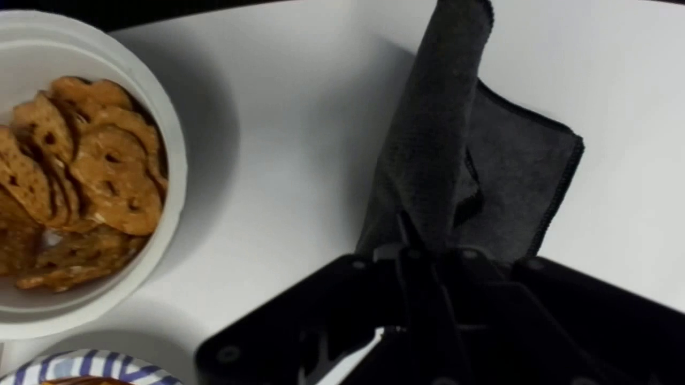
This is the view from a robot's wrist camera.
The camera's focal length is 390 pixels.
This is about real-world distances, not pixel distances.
(1) For the log: distance between the spot at 494,287 and the spot at 636,207?
Solution: Best guess: 8.9 inches.
(2) The spot at 370,16 and the spot at 494,287: which one is nearer to the camera?
Solution: The spot at 494,287, I think.
(3) how far away is the spot at 370,16 from the spot at 248,104
Solution: ~3.9 inches
(4) So which is further, the spot at 636,207 or the spot at 36,260?
Solution: The spot at 636,207, it's more distant.
(5) Give the depth of the spot at 395,96 relative to the camera.
Solution: The camera is 10.1 inches from the spot at 395,96.
